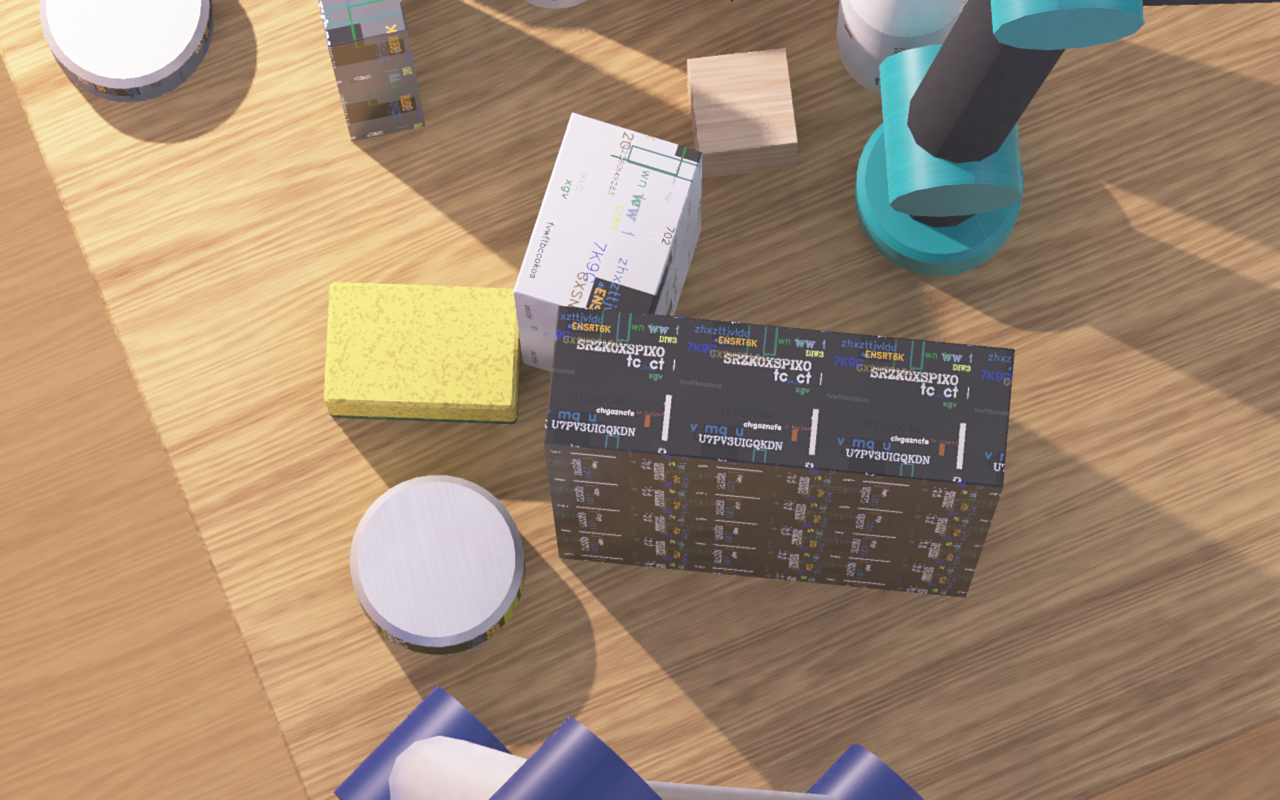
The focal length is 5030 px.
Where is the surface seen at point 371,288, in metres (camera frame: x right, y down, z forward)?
(-0.132, -0.055, 2.475)

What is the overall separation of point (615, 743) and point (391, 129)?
0.329 meters

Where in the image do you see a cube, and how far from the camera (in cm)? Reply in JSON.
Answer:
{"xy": [742, 112], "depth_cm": 248.1}

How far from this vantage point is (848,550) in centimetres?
238.3

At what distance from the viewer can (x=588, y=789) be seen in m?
1.945

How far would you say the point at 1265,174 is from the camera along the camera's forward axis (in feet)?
8.276

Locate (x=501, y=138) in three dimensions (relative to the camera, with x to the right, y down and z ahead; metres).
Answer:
(-0.070, -0.132, 2.529)

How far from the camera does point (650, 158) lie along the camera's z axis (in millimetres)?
2363

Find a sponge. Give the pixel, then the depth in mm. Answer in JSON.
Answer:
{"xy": [422, 353], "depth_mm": 2468}

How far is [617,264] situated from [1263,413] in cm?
35.9

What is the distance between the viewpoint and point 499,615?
8.029 ft

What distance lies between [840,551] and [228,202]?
37.3 cm

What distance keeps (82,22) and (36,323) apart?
0.704 m

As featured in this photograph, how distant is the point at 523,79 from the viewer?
253.6 cm

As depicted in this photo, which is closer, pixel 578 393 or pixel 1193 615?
pixel 578 393

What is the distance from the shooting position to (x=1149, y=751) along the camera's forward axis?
2.464m

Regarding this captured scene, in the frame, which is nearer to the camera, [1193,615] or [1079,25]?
[1079,25]

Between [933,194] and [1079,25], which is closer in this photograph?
[1079,25]

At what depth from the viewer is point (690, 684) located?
2.472 m
